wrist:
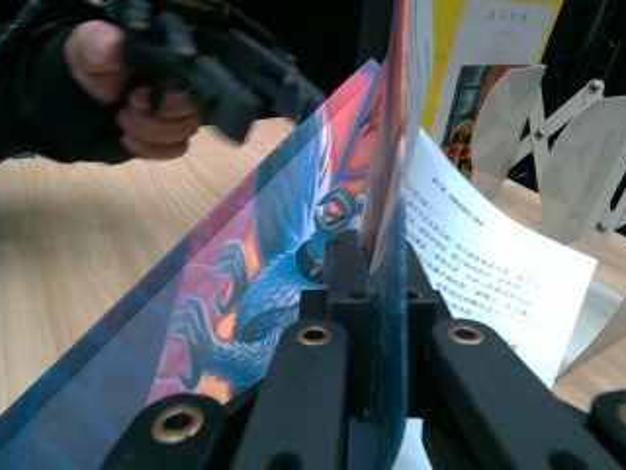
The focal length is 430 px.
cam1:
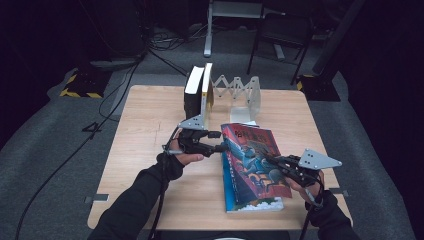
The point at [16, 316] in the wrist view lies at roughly 0.283m from the camera.
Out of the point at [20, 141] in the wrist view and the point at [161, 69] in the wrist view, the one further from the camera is the point at [20, 141] in the wrist view.
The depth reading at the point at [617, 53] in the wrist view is 1.641m.
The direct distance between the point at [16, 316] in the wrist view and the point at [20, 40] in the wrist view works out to 0.176m.
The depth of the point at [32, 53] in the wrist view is 0.275m.
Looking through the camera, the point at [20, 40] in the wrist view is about 0.274m away.
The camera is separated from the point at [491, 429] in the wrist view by 0.049m.
